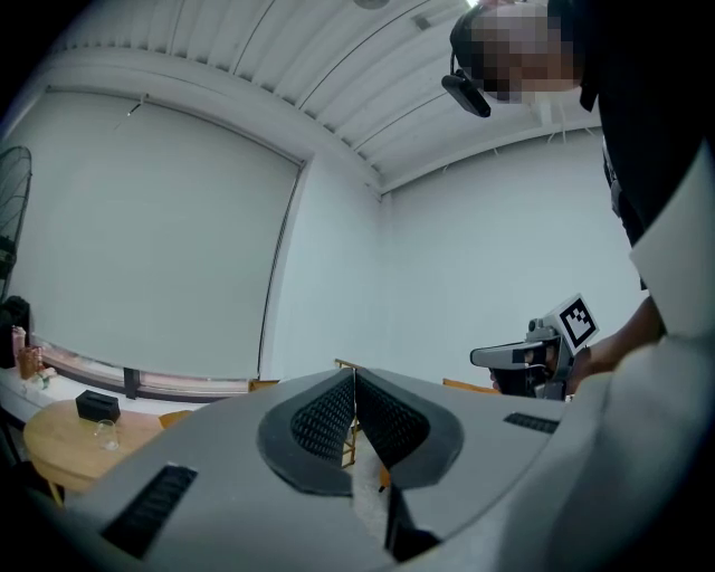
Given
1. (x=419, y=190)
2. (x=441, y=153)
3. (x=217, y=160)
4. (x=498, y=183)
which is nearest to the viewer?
(x=217, y=160)

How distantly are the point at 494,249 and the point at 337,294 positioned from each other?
1328 mm

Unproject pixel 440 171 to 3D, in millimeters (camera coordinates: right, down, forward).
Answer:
(936, -1279, 1535)

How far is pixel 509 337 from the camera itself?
930 mm

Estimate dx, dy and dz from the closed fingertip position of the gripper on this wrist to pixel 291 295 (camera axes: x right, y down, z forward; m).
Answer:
(-0.437, 0.002, 0.970)

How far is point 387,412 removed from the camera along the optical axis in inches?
3.03

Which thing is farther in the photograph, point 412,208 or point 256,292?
point 412,208

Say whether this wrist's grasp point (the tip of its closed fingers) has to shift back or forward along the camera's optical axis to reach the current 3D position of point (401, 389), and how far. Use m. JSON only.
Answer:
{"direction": "back", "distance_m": 0.030}

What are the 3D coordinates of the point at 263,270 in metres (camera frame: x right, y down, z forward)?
(-0.665, -0.118, 1.125)

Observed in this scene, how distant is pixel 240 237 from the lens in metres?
1.014

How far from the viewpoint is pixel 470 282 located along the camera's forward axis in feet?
3.962

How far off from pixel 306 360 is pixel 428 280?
121.0 centimetres

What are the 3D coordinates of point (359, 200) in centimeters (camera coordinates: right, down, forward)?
(3.7, -92.5, 168.3)

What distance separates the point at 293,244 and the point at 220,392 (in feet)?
3.927

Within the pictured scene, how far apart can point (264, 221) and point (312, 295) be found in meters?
0.671

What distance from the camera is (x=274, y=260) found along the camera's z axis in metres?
1.188

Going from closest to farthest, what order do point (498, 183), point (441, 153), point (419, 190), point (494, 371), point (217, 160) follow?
point (494, 371), point (217, 160), point (498, 183), point (441, 153), point (419, 190)

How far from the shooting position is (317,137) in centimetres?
121.6

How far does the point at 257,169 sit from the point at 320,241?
80.9 centimetres

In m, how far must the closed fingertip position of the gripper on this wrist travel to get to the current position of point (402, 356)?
1.534

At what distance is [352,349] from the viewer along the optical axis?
4.708 ft

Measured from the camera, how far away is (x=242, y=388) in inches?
40.41

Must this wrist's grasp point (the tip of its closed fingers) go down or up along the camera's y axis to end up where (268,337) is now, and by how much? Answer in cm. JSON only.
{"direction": "down", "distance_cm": 28.3}

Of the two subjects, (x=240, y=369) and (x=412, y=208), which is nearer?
(x=240, y=369)

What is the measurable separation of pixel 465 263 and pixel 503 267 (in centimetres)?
30.6

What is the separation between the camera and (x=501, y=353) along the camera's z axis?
7.24 inches

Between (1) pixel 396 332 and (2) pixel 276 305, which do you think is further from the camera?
(1) pixel 396 332
